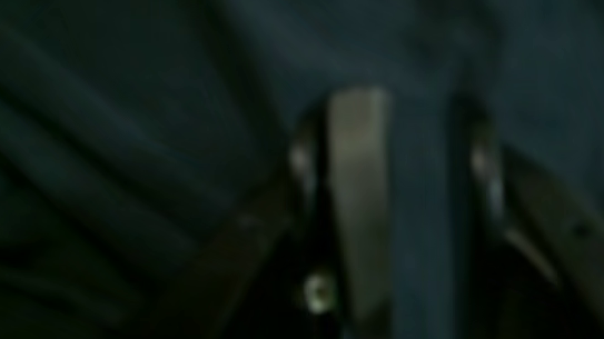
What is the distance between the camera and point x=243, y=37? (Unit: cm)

14.6 centimetres.

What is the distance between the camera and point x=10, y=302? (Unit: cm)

15.2 centimetres.

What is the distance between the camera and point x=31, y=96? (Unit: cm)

15.1 centimetres.

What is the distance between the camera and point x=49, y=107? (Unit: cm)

15.1 centimetres.

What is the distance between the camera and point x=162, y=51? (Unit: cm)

15.0 centimetres.

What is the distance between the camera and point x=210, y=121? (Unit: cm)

14.8 centimetres.

